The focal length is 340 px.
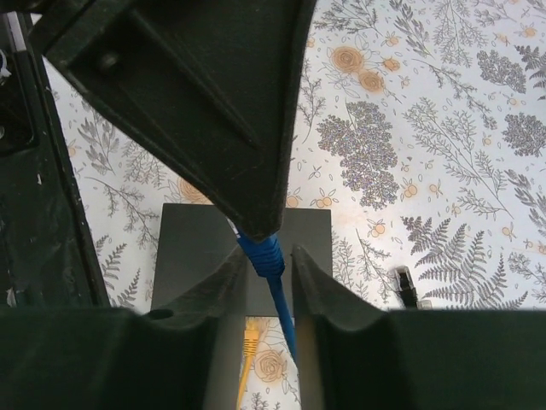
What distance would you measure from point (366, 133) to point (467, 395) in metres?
0.374

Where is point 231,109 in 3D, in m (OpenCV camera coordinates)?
(-0.012, -0.028, 0.093)

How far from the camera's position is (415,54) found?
418 mm

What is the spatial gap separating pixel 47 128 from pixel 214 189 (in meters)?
0.343

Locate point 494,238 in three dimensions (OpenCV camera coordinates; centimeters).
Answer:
(23.4, 3.2, 35.1)

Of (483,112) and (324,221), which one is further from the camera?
(483,112)

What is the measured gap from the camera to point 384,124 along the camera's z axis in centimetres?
38.3

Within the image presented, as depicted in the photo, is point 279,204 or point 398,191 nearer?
point 279,204

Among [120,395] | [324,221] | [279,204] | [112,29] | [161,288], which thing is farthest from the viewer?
[324,221]

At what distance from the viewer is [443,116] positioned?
0.393 metres

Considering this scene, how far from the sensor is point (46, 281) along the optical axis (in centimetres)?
30.9

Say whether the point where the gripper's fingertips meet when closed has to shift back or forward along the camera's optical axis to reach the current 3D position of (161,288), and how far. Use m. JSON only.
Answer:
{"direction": "forward", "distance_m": 0.139}

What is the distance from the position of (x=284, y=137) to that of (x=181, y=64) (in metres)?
0.035

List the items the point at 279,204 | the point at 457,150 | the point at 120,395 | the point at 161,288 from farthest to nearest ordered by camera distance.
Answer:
the point at 457,150, the point at 161,288, the point at 279,204, the point at 120,395

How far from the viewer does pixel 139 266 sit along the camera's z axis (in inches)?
12.47

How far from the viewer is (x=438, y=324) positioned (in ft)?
0.110

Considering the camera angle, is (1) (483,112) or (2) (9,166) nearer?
(2) (9,166)

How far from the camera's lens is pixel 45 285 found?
12.13 inches

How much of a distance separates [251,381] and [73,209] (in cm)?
23.8

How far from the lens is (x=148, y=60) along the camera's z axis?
0.282 feet

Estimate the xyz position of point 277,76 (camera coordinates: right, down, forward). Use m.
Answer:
(0.001, -0.036, 0.092)

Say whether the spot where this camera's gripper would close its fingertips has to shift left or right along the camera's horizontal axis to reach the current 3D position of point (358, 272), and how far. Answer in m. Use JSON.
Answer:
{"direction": "right", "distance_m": 0.086}

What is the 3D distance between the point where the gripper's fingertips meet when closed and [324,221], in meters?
0.175

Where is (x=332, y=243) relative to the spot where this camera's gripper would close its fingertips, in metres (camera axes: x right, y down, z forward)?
(0.056, 0.012, 0.160)

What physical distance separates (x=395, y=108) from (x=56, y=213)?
0.384 metres

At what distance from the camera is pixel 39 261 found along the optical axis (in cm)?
31.4

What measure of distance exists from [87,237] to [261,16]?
0.309m
